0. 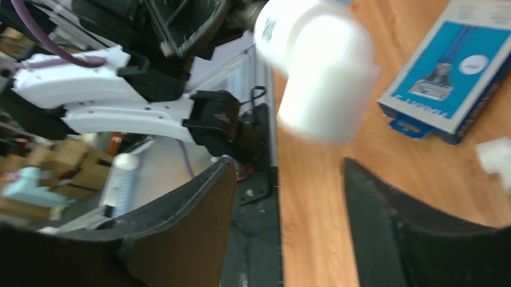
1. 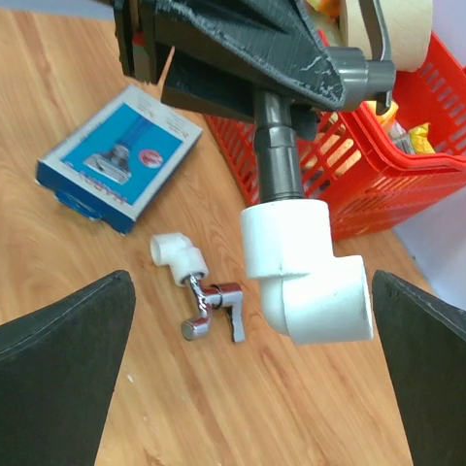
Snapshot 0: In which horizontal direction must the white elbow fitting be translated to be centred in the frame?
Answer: Left.
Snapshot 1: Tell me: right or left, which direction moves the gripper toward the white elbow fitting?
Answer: Right.
